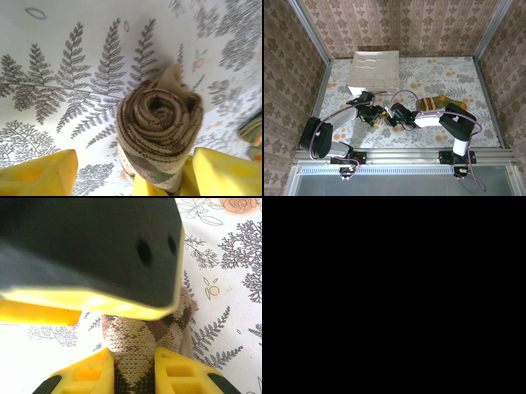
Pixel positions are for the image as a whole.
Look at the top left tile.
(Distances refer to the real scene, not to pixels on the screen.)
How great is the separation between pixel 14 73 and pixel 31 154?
0.201 feet

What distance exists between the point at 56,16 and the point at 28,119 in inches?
2.29

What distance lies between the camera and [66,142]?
11.2cm

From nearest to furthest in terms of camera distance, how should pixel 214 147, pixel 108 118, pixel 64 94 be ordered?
pixel 64 94, pixel 108 118, pixel 214 147

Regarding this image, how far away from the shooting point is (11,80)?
0.072m

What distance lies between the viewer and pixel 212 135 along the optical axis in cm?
23.0

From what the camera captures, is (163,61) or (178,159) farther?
(163,61)

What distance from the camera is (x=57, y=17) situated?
6.5 centimetres

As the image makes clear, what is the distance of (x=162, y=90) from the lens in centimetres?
8.9

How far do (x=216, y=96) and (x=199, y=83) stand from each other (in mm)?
40

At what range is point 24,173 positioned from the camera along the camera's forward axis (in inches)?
2.80

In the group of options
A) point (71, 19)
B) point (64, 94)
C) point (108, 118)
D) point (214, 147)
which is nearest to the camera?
point (71, 19)

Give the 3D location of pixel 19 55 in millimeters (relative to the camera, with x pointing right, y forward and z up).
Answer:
(-48, 68, 18)

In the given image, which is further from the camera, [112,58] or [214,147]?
[214,147]

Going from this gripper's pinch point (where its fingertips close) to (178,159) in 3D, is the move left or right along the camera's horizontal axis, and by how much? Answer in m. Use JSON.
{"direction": "right", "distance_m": 0.020}

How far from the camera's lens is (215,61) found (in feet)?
0.420

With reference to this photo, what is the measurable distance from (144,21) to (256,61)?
0.443 ft

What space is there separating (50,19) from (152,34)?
0.051m

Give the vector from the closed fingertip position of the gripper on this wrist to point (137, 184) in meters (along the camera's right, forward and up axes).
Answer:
(0.002, 0.020, -0.028)

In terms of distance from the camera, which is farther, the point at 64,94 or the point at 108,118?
the point at 108,118

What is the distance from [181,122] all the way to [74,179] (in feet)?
0.226

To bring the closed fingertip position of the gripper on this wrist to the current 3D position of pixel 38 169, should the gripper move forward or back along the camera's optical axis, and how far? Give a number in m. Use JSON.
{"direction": "back", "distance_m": 0.022}

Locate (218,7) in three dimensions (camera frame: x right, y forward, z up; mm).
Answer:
(52, 96, 55)

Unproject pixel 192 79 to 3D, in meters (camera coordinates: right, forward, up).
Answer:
(0.049, 0.129, 0.016)

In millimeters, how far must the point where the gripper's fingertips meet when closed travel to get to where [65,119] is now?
49

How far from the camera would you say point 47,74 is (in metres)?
0.078

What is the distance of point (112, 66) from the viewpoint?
0.091 m
